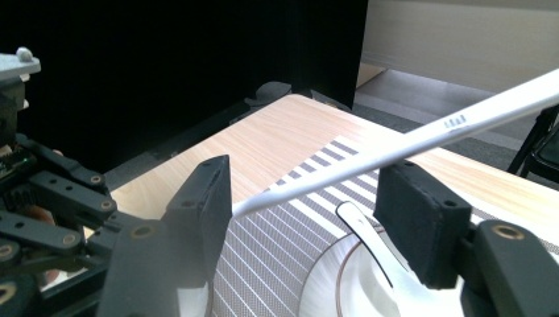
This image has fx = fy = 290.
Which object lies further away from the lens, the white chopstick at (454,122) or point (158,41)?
Point (158,41).
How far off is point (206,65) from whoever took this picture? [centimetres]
About 139.2 centimeters.
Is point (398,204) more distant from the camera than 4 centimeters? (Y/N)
Y.
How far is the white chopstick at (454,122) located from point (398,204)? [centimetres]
About 3.0 centimeters.
